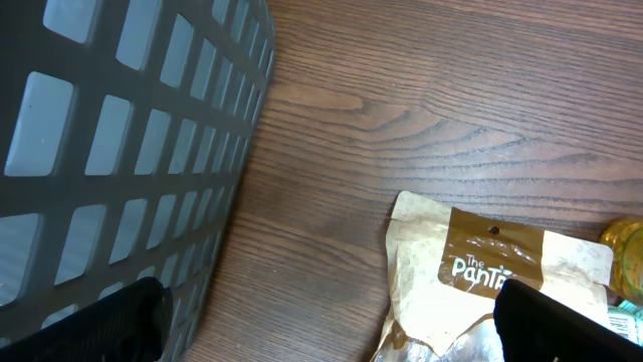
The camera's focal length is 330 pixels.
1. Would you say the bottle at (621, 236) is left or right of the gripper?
Right.
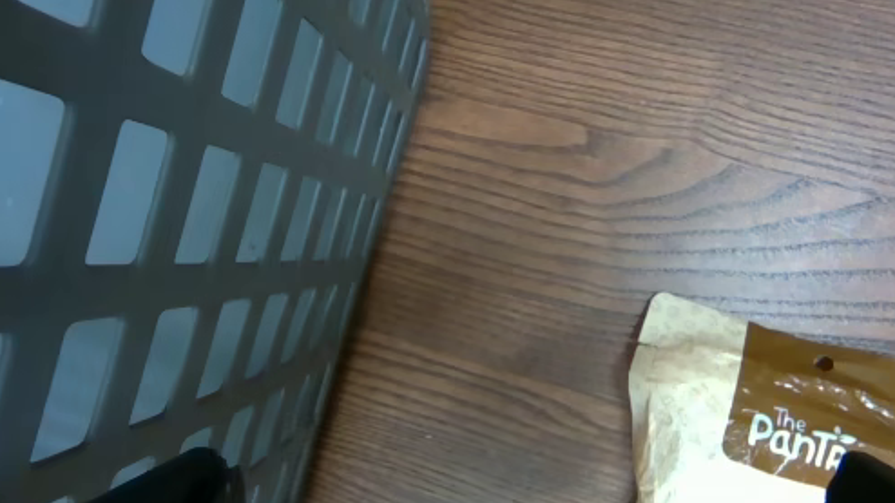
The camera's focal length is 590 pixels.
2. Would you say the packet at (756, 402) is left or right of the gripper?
Right.
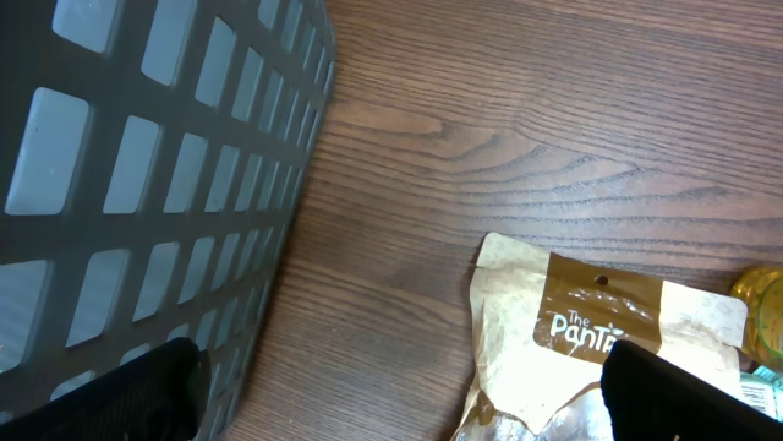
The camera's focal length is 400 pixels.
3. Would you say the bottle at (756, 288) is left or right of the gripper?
Right.
